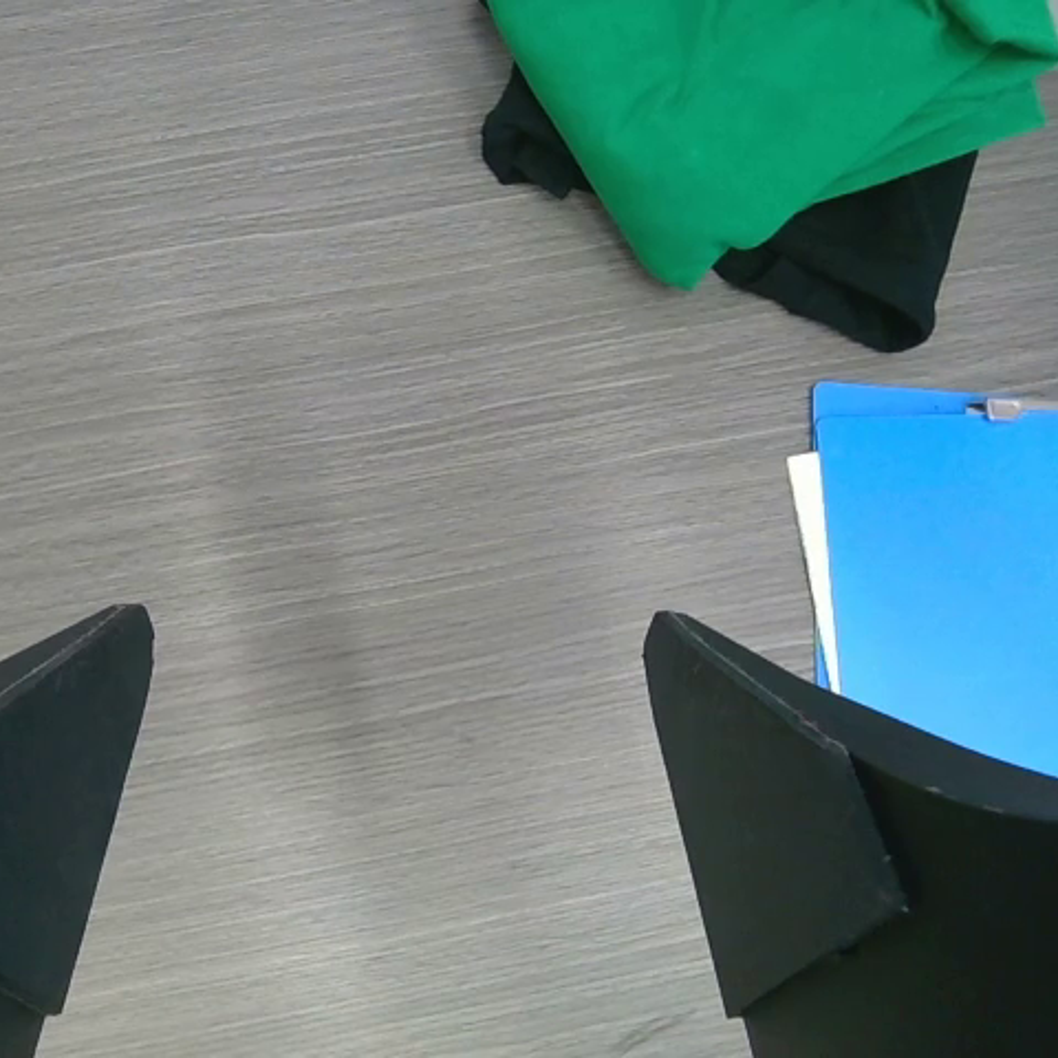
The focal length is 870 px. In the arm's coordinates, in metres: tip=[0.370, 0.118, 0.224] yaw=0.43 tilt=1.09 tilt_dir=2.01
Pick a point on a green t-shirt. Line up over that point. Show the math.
Green t-shirt: at (710, 120)
Spot straight below the gripper: (406, 682)
Gap right in the image ≈ 0.117 m
Gap up in the image ≈ 0.214 m
Image right, in the arm's axes = (cos(yaw), sin(yaw)) = (cos(0.43), sin(0.43)) = (0.909, 0.417)
Image up, in the arm's axes = (-sin(yaw), cos(yaw)) = (-0.417, 0.909)
Move = gap right × image right + gap up × image up = 0.117 × (0.909, 0.417) + 0.214 × (-0.417, 0.909) = (0.017, 0.243) m
Target = tip + move = (0.370, 0.118) + (0.017, 0.243) = (0.387, 0.361) m
Length of the move = √(0.017² + 0.243²) = 0.244 m
Lined up before the move (within 0.02 m)? 0.244 ≥ 0.02, so no
